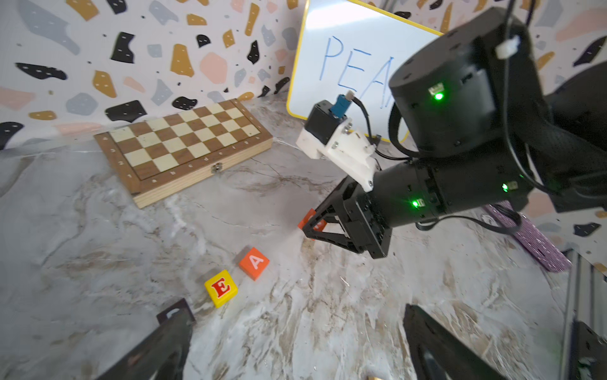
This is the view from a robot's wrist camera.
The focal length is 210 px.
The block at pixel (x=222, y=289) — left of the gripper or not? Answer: yes
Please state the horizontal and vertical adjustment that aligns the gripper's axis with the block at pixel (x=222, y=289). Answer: left: 92mm, then down: 118mm
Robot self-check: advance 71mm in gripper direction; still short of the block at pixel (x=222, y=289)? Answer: yes
